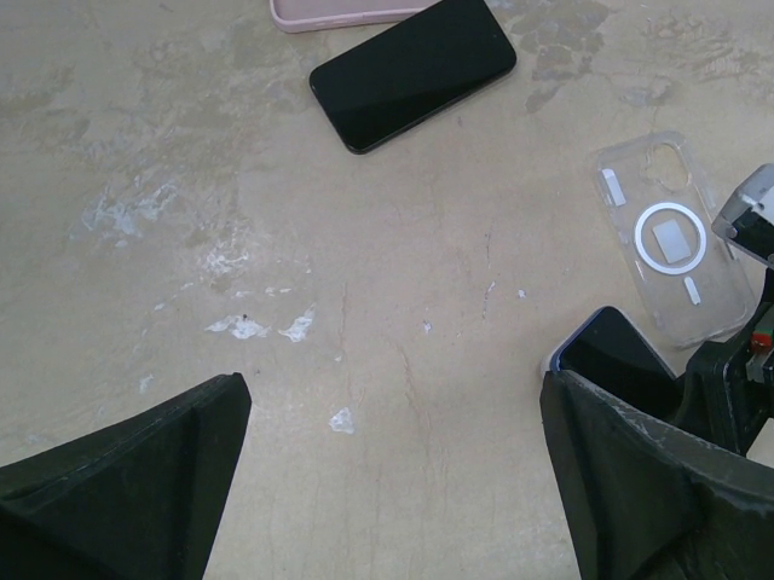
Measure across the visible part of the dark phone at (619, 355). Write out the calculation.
Physical size ≈ 7.6 cm
Edge pixels: (574, 335), (673, 379)
Size in the image = √((673 - 574)² + (379 - 335)²) = 108 px
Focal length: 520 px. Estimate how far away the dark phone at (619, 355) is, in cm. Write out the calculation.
Depth = focal length × physical size / size in the image = 520 × 7.6 / 108 = 36.6 cm
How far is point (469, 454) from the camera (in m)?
0.347
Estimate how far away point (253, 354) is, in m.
0.349
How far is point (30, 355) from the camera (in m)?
0.340
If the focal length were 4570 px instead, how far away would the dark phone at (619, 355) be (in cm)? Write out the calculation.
Depth = focal length × physical size / size in the image = 4570 × 7.6 / 108 = 321.6 cm
